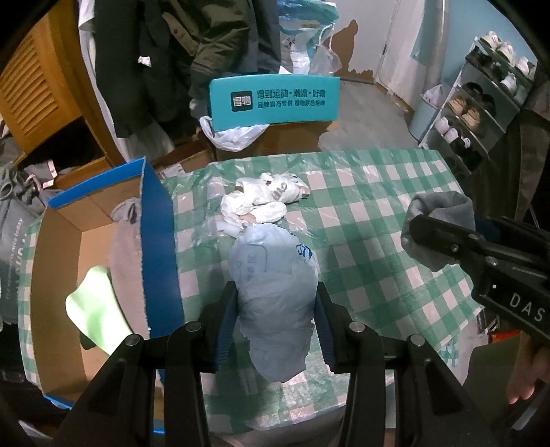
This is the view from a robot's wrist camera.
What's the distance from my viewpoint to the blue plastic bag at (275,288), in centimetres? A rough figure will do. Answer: Roughly 10 cm from the viewpoint.
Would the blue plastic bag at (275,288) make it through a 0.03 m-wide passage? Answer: nope
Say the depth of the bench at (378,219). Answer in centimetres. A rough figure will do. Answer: Roughly 34 cm from the viewpoint.
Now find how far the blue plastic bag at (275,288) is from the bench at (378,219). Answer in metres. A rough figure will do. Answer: Straight line: 0.31 m.
